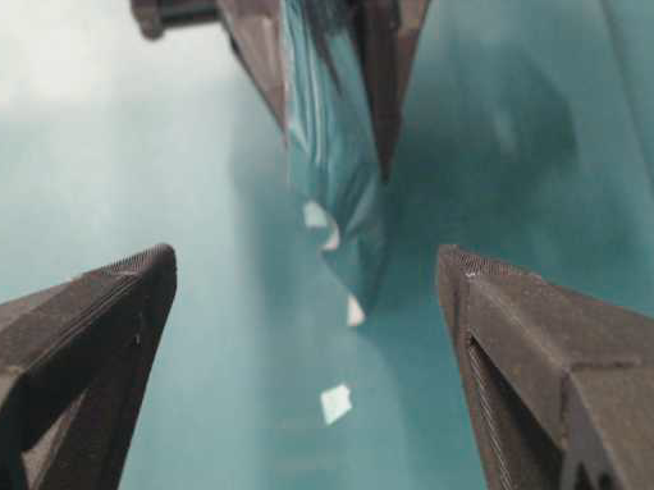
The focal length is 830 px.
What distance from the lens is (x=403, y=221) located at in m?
0.307

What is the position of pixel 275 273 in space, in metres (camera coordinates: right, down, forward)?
(-0.019, 0.010, 0.301)

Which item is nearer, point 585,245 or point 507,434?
point 507,434

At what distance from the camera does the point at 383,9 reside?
0.244m

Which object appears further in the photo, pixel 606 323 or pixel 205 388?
pixel 205 388

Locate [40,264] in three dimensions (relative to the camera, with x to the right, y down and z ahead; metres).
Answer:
(-0.106, 0.007, 0.307)

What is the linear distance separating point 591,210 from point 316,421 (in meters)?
0.125

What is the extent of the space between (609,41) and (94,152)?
20.6 cm

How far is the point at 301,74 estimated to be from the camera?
204mm

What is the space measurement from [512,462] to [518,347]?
0.103 feet

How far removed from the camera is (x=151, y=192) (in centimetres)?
31.4

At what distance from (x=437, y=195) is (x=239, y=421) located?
0.357 ft

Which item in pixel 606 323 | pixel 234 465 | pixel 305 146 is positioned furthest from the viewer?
pixel 234 465

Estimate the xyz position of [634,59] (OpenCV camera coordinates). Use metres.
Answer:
(0.119, -0.072, 0.324)

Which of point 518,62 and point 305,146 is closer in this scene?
point 305,146

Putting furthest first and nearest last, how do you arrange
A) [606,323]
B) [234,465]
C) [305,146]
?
[234,465]
[305,146]
[606,323]

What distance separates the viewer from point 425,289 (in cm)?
29.6

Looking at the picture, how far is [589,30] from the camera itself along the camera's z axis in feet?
1.083

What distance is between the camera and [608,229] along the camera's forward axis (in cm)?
30.2

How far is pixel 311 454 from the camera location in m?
0.280

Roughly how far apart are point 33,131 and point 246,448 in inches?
5.94

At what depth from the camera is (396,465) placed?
27.6 cm

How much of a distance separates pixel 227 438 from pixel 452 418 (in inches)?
3.01
